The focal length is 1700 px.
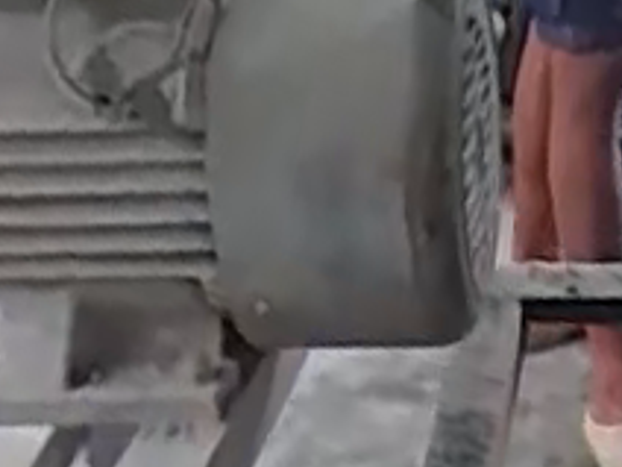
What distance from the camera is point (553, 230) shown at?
7.709 feet

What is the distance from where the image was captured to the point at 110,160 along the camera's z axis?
98.3cm

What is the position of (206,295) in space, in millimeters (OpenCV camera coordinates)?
(-61, 36, 1011)

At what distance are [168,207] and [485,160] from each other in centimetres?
21.2

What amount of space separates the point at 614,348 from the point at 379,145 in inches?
54.17

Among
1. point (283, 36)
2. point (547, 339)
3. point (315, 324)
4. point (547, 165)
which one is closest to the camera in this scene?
point (283, 36)

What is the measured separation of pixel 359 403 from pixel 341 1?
168.2 centimetres

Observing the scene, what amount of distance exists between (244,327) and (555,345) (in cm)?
162.9

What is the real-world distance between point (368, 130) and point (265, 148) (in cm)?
5.8

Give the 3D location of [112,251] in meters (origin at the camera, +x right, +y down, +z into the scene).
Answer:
(-0.115, 0.010, 1.001)

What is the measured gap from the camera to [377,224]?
0.972 meters

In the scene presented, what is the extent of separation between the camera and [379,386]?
2.569 meters

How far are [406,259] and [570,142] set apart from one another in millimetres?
1340

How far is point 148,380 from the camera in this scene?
3.354ft

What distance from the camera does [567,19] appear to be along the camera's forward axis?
221.5 centimetres

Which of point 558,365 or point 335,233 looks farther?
point 558,365

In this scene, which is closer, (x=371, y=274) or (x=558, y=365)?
(x=371, y=274)

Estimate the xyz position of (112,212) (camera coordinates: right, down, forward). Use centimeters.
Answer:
(-11.4, -1.2, 99.6)

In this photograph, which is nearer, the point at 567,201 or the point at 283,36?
the point at 283,36

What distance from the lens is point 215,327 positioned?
103.9cm

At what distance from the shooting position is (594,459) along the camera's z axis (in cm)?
225.7

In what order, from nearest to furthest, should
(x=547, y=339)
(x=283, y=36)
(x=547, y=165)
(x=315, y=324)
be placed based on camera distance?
(x=283, y=36)
(x=315, y=324)
(x=547, y=165)
(x=547, y=339)

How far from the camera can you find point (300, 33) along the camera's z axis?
962 mm
